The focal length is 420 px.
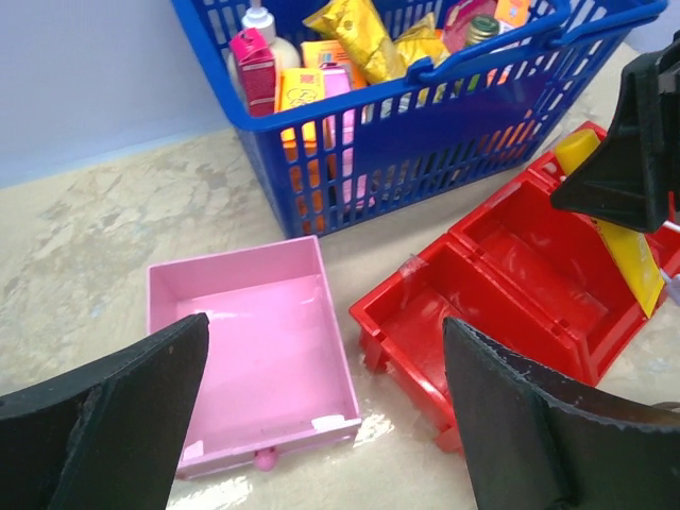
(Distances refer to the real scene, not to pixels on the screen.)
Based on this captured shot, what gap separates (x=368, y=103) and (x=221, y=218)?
248mm

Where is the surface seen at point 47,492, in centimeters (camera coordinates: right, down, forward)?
(-4.9, 3.8, 6.7)

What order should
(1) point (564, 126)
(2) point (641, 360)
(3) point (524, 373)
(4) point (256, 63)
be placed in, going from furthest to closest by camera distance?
1. (1) point (564, 126)
2. (2) point (641, 360)
3. (4) point (256, 63)
4. (3) point (524, 373)

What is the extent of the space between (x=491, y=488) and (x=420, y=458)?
0.901 ft

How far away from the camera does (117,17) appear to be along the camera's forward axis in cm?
42.8

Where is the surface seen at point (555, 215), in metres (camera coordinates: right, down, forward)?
(0.207, -0.043, 0.410)

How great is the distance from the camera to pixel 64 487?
71mm

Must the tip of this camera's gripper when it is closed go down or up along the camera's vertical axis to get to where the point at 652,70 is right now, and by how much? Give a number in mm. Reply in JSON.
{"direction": "up", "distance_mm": 117}

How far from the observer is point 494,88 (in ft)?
1.17

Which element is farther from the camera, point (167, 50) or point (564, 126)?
point (564, 126)

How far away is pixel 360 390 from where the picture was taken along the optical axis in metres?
0.38

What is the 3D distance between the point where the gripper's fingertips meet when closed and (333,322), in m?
0.19

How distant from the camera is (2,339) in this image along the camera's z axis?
39.1 cm

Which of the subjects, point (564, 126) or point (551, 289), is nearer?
point (551, 289)

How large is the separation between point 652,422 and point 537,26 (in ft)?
1.06

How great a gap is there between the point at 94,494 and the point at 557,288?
44.7 cm

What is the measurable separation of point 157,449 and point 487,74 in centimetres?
34.6

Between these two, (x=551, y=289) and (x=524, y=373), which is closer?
(x=524, y=373)

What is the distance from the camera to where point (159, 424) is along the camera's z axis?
0.353 feet

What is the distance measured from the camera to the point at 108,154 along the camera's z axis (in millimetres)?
520

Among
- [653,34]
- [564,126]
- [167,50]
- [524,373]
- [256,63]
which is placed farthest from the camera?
[653,34]

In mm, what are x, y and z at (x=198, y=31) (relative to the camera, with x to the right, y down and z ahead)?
(-118, -181, 326)

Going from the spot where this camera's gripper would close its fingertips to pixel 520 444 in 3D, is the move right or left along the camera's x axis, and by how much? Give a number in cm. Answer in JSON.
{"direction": "right", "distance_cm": 4.4}

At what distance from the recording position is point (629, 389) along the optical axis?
0.38 m

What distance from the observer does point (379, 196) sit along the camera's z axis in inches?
16.99

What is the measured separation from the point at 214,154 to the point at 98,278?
0.20 meters

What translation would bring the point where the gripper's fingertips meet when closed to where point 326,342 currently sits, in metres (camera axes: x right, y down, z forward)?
(-0.011, 0.056, 0.245)
